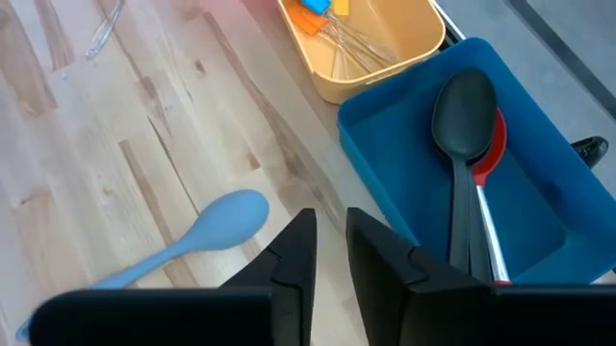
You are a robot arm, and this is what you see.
Query: How far are the fingers' ends from the black spoon located at [467, 115]?
a) 11.4 inches
b) 6.7 inches
c) 33.4 inches
d) 19.5 inches
Result: a
